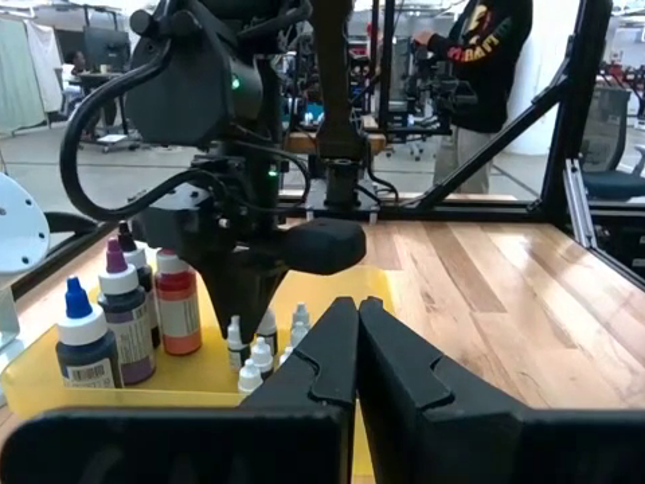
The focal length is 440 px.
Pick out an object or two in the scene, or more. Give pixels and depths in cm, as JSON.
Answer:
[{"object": "person", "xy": [479, 67], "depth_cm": 160.0}]

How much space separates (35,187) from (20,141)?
156.4 centimetres

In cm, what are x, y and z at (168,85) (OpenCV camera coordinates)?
(-8.2, -8.4, 23.2)

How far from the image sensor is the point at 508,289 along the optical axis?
1.704ft

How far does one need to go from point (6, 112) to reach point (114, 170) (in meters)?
1.36

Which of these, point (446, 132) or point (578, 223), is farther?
point (446, 132)

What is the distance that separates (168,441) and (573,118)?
32.33 inches

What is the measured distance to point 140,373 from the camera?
35.0cm

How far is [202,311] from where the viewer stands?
17.01 inches

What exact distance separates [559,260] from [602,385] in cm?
28.0

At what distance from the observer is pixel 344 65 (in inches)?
23.16

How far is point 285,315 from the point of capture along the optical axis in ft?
1.41

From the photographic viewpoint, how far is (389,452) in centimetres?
7.4

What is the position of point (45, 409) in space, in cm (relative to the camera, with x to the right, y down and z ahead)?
(-16.7, 10.0, 25.7)

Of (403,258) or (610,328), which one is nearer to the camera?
(610,328)

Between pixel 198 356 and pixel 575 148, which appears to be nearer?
pixel 198 356

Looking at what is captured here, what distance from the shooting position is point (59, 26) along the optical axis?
4289 millimetres

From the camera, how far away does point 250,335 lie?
34.6cm
